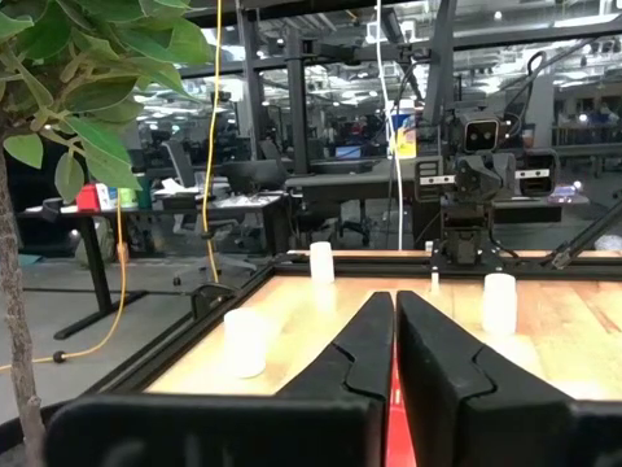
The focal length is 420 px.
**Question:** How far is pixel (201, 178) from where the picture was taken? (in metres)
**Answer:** About 3.0 m

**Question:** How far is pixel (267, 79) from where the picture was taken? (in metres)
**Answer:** About 3.3 m

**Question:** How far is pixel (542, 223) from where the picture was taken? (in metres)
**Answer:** About 1.1 m

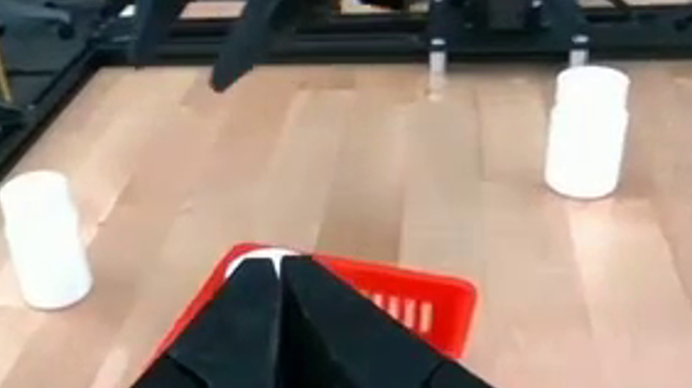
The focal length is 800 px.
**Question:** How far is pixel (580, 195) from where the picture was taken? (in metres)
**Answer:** About 0.5 m

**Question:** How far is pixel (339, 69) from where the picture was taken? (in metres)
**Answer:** About 0.7 m

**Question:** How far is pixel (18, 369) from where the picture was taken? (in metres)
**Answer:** About 0.4 m

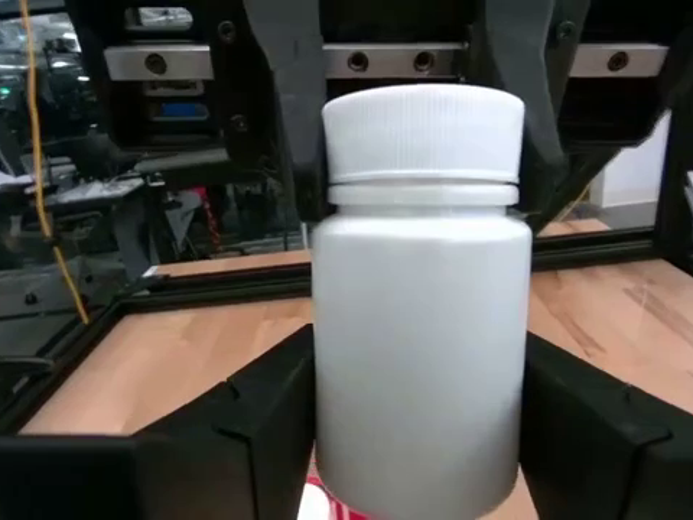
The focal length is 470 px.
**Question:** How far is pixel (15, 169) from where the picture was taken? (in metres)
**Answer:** About 2.4 m

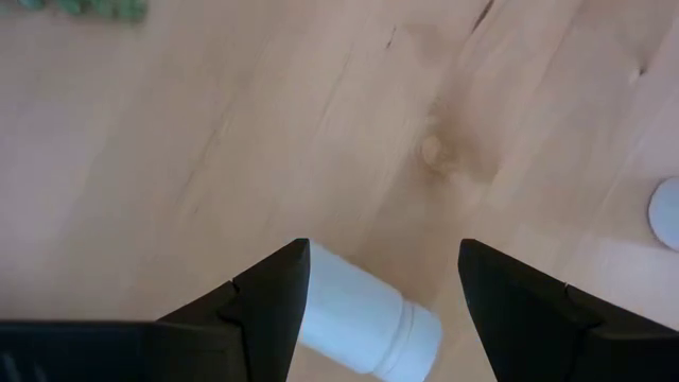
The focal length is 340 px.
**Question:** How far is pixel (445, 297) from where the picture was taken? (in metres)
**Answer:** About 0.2 m

